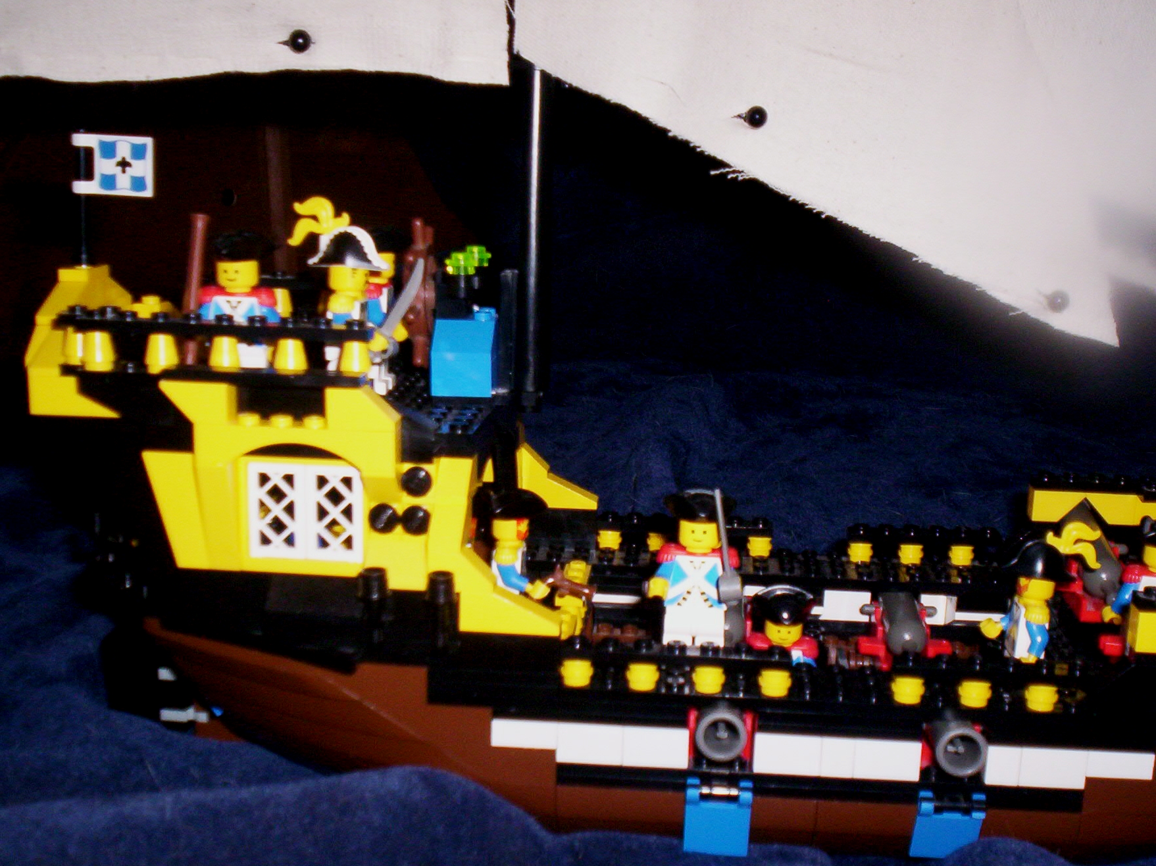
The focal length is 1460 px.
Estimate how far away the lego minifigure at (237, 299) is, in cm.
36.5
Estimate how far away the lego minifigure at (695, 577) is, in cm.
38.1
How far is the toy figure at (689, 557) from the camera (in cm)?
38.1
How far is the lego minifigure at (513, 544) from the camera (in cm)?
43.1
